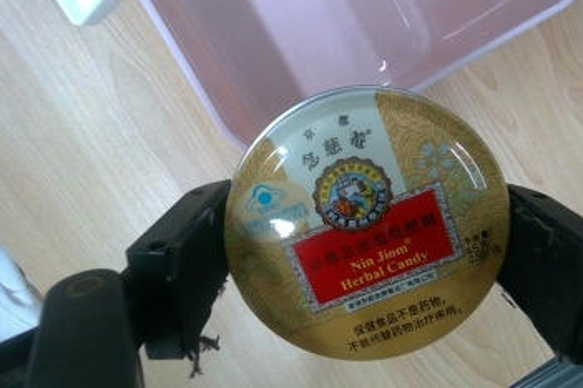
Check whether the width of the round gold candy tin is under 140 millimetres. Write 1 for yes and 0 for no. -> 1
